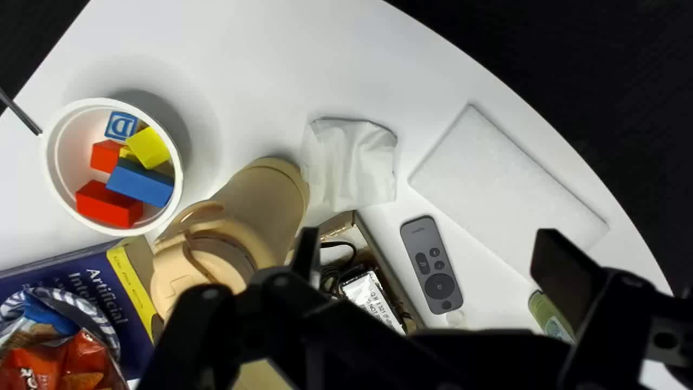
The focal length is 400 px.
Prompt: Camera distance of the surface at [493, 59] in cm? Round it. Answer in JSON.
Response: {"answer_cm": 111}

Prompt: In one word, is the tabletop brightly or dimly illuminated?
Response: Brightly

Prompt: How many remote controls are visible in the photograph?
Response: There is one remote control visible.

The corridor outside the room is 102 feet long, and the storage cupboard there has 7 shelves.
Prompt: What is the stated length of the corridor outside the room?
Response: 102 feet

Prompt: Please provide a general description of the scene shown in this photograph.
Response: A white table with a curved edge holds assorted objects, including a white bowl of colourful blocks, a beige bottle, a grey remote control and a dark blue book. A crumpled white item and a flat white item also lie on the surface. Black gripper parts extend into view from the bottom of the image.

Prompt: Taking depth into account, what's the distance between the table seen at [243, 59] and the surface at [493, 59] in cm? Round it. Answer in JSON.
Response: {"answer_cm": 87}

